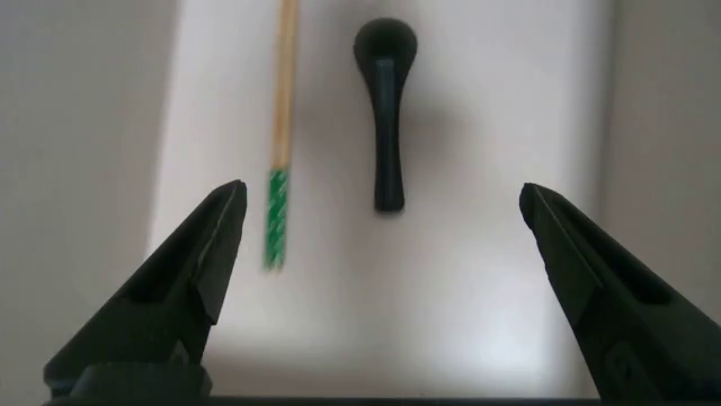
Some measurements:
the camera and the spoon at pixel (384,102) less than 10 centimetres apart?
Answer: no
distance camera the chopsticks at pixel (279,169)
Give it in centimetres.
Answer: 27.3 centimetres
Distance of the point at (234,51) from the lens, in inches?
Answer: 11.2 inches
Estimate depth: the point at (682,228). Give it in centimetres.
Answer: 18.2 centimetres
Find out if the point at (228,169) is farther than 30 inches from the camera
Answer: no
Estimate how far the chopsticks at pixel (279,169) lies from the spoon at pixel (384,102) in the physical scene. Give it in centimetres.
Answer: 9.0 centimetres
